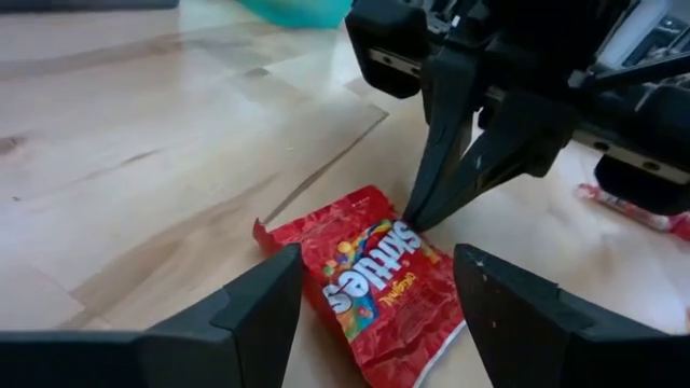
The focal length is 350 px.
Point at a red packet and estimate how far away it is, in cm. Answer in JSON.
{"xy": [380, 286], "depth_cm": 12.6}
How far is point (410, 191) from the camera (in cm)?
18.1
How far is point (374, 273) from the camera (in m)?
0.129
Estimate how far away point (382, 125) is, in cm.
22.6
